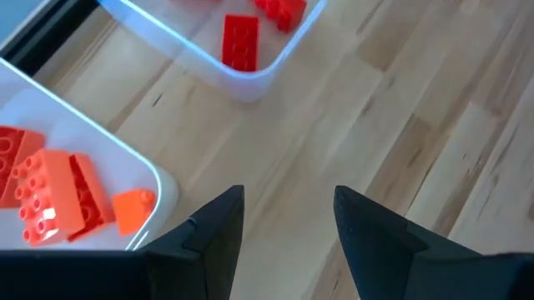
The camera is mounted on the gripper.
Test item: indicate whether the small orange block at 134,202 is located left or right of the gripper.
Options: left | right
left
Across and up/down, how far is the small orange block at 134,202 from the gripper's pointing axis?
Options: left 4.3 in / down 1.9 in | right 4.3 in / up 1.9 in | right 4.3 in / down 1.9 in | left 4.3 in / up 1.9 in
left 4.3 in / down 1.9 in
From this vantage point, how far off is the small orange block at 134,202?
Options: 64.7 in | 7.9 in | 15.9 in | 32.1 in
7.9 in
